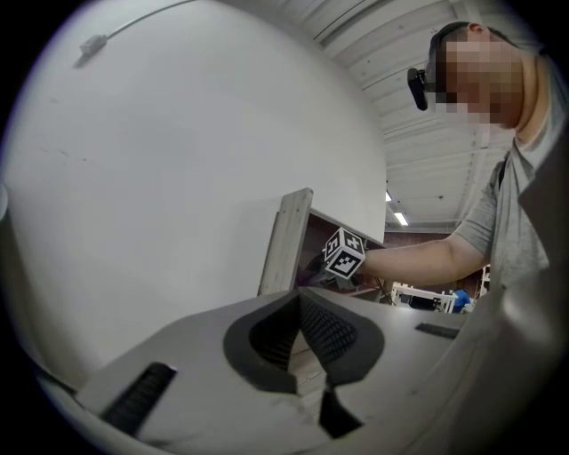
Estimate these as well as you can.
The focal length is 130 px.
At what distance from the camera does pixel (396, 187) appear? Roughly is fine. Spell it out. two hundred fifty-six centimetres
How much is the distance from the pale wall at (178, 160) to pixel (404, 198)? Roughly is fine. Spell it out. four hundred twenty-seven centimetres
